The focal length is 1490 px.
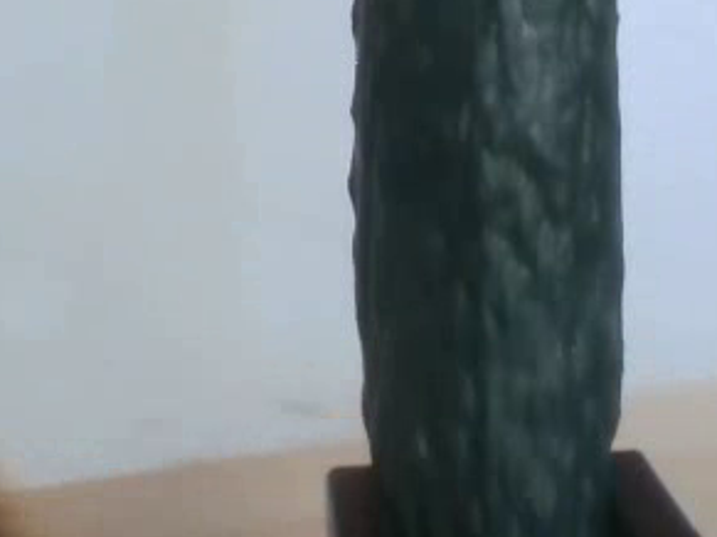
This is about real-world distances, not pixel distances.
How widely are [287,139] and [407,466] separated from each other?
0.394 metres

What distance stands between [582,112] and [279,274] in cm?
35.2

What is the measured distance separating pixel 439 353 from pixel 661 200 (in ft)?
1.262

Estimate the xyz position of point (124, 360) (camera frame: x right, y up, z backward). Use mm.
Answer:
(-77, -31, -487)

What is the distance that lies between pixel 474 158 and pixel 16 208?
0.396 m

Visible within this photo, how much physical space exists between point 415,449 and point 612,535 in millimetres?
23

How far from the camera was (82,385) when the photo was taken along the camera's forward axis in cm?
48.1

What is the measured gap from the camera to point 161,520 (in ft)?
1.423

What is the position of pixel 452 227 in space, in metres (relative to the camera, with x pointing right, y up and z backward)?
(0.010, 0.004, -0.158)

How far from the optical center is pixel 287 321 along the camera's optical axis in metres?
0.496

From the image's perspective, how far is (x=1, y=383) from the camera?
48.1 centimetres

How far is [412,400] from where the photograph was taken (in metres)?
0.160

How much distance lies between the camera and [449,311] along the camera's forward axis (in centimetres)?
15.8

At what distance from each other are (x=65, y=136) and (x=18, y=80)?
37 millimetres

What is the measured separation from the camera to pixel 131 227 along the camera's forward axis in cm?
52.3

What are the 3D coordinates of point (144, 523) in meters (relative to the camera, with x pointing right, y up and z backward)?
(-0.063, -0.075, -0.434)

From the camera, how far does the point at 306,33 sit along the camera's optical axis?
58.1 centimetres

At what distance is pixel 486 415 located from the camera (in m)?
0.156
